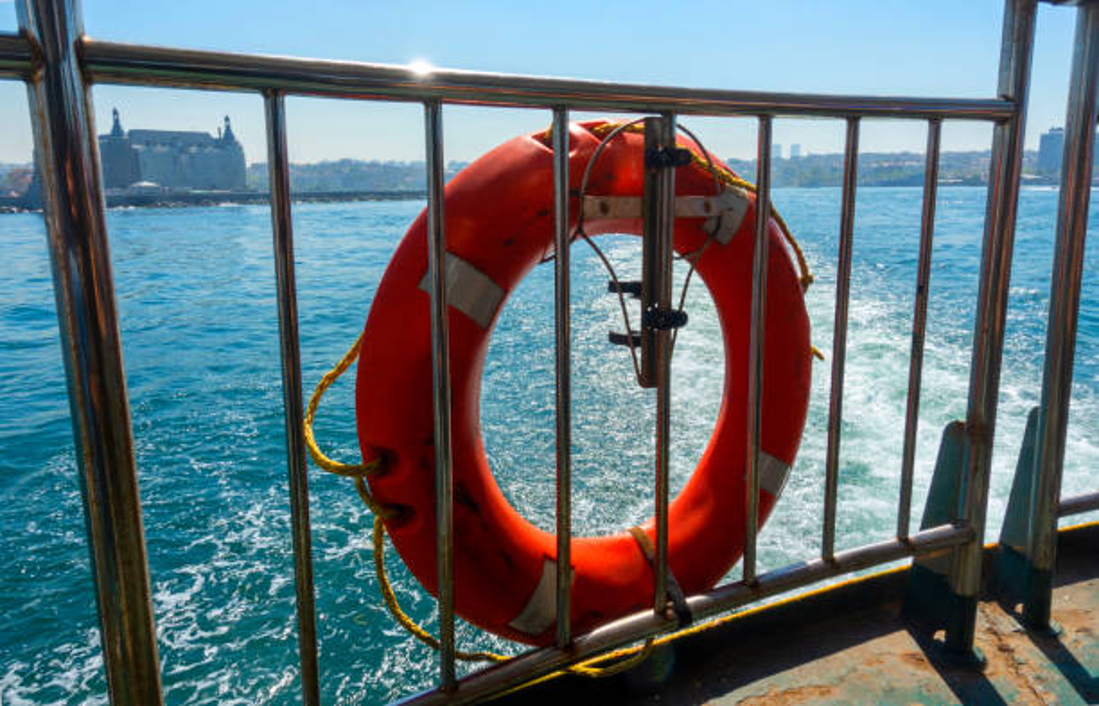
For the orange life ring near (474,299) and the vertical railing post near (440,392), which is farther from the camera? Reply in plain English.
Ranking the orange life ring near (474,299) and the vertical railing post near (440,392) by depth, the farther comes out as the orange life ring.
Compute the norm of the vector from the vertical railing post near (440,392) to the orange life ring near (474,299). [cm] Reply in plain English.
As the crow flies, the vertical railing post near (440,392) to the orange life ring near (474,299) is 28.5 centimetres.
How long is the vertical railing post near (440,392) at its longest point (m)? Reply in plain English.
Tip to tip, the vertical railing post near (440,392) measures about 0.711 metres.
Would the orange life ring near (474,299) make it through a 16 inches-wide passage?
nope
